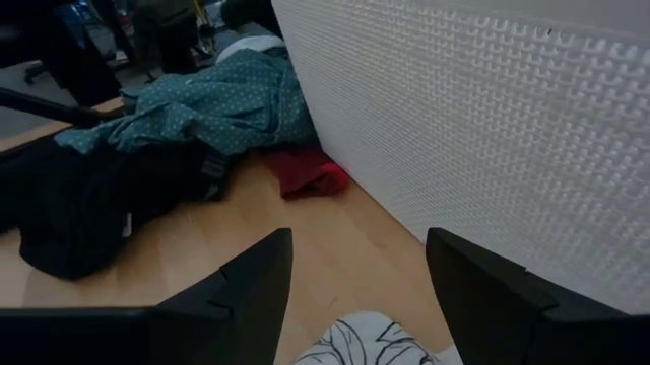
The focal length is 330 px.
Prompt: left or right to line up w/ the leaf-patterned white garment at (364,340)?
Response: I'd say right.

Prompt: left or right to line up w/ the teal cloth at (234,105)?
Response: I'd say left.

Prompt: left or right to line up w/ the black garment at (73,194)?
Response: I'd say left.

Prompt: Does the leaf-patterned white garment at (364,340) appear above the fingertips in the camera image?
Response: No.

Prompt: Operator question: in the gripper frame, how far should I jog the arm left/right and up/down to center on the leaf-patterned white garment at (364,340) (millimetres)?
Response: Go 10 mm to the right and 102 mm down.

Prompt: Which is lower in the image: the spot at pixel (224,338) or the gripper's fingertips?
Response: The spot at pixel (224,338) is lower in the image.

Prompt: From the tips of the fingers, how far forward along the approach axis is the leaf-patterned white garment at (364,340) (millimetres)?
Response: About 57 mm, forward only.

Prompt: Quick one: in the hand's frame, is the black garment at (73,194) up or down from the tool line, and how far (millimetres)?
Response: In the end effector's frame, the vertical correction needed to align with the black garment at (73,194) is 65 mm down.

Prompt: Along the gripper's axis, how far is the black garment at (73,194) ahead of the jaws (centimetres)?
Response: That'd be 19.6 cm.

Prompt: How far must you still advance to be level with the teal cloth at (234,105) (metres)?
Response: About 0.291 m, forward only.

